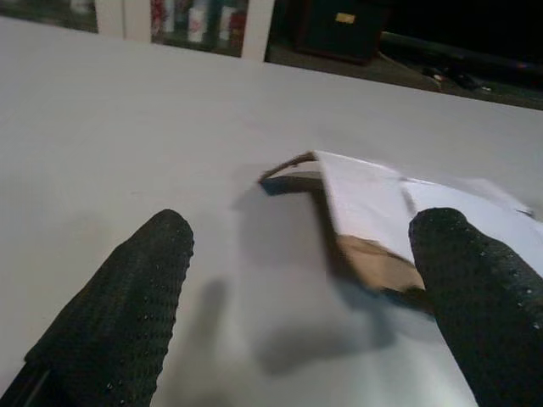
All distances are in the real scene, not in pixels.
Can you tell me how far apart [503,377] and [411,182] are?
166mm

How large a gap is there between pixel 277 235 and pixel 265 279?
34 millimetres

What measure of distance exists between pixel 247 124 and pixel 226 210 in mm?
129

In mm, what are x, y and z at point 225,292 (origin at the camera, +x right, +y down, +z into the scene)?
(-23, 42, 163)

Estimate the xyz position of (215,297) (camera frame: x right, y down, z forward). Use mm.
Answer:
(-27, 44, 159)

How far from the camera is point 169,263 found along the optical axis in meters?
0.082

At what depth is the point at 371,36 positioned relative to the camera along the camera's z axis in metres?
0.914

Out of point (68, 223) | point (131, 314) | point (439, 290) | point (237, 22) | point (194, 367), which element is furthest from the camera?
point (237, 22)

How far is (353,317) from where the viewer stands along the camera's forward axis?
0.169 meters

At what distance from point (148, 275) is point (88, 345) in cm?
1.7

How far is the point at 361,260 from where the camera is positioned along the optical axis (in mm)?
144

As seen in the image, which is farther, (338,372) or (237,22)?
(237,22)

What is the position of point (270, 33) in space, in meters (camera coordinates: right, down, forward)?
(-0.012, -0.451, 0.918)

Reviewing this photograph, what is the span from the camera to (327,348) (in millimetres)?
151

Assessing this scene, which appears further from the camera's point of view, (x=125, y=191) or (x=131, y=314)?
(x=125, y=191)

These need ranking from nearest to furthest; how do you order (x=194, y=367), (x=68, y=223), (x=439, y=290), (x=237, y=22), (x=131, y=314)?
1. (x=131, y=314)
2. (x=439, y=290)
3. (x=194, y=367)
4. (x=68, y=223)
5. (x=237, y=22)

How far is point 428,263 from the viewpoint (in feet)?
0.298

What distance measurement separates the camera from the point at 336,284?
0.183 m

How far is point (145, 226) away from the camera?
0.285 ft

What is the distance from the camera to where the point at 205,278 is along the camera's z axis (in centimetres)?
16.6

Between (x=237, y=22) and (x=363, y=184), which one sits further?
(x=237, y=22)

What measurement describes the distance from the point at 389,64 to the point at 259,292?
1048mm
